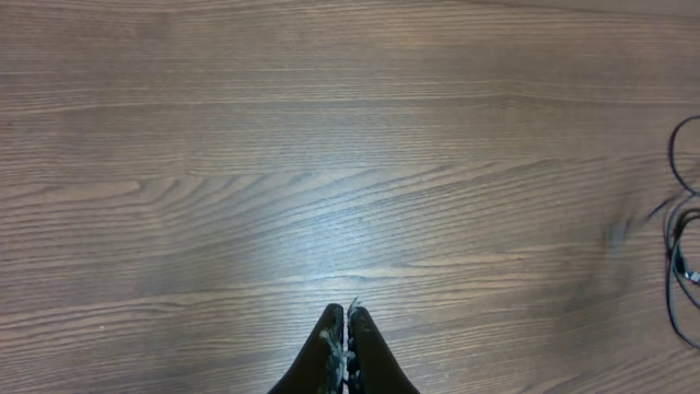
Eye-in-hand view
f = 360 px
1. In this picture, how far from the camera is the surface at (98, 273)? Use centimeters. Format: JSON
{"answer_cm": 35.2}
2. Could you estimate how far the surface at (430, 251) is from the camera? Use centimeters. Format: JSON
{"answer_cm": 43.6}
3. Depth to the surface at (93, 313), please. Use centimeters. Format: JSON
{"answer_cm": 34.4}
